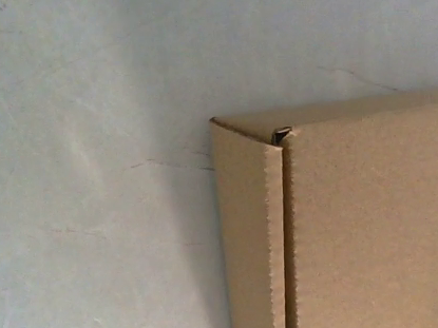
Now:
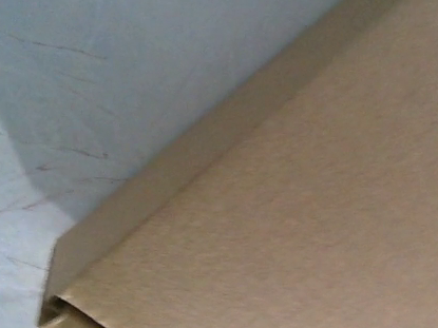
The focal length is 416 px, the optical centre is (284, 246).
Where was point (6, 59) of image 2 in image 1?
out of view
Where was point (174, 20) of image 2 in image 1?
[77, 282]
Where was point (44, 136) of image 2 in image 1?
out of view
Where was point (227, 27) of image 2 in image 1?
[125, 270]
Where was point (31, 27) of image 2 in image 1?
out of view
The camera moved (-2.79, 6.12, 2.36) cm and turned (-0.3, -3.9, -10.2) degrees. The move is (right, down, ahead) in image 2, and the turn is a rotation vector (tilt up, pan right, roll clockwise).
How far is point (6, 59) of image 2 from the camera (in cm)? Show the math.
Same point in image 1: out of view, so can't triangulate
Depth: about 10.1 cm
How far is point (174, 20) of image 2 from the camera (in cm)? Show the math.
Same point in image 1: (77, 282)
Lens distortion: small
Corrected for the turn = (77, 282) rotated by (0.3, 3.9, 10.2) degrees = (108, 245)
Shift in y = 245 - 20 = 225 px
Pixels from centre = 245 - 246 = -1 px
Depth = (focal length * move down - pixels from centre * move ahead) / shift = (416 * 6.12 - (-1) * 2.36) / 225 = (2545.92 - (-2.36)) / 225 = 2548.28 / 225 = 11.3 cm
